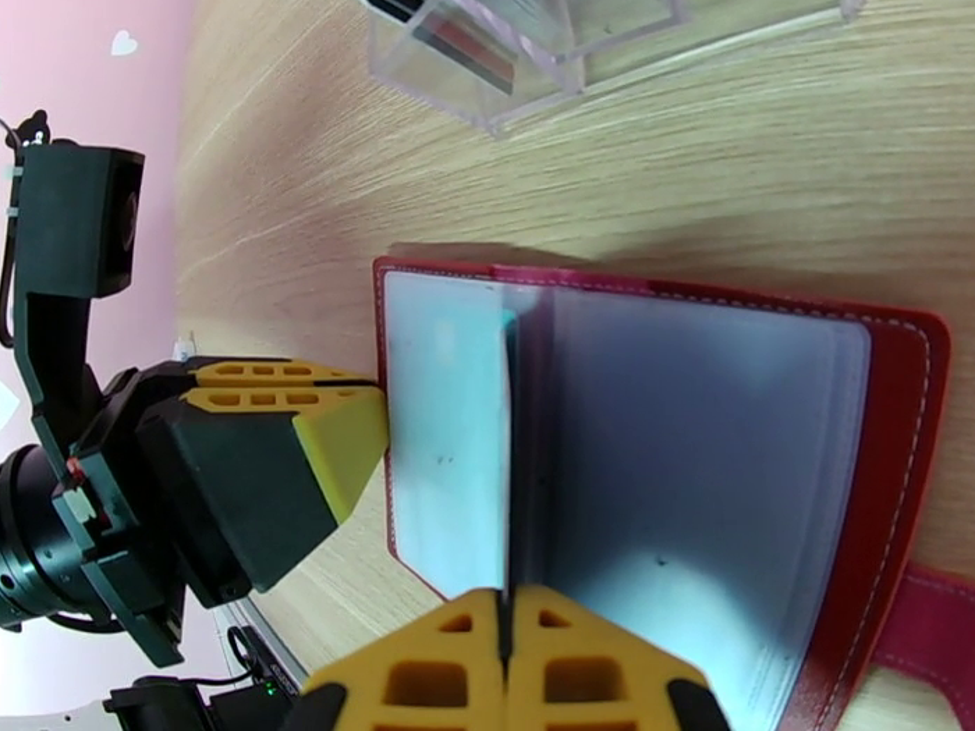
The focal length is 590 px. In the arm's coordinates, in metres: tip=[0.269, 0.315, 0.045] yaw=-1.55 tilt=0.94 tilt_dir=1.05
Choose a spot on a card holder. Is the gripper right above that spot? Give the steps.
Card holder: pixel (899, 442)
Where the gripper would land: (621, 560)
Gap right in the image ≈ 0.052 m
Gap up in the image ≈ 0.031 m
Image right, in the arm's axes = (cos(yaw), sin(yaw)) = (cos(-1.55), sin(-1.55)) = (0.021, -1.000)
Image up, in the arm's axes = (-sin(yaw), cos(yaw)) = (1.000, 0.021)
Move = gap right × image right + gap up × image up = 0.052 × (0.021, -1.000) + 0.031 × (1.000, 0.021) = (0.032, -0.051) m
Target = tip + move = (0.269, 0.315) + (0.032, -0.051) = (0.301, 0.264) m
Distance to move = √(0.032² + (-0.051)²) = 0.060 m
Lined up (within 0.02 m)? 0.060 ≥ 0.02, so no
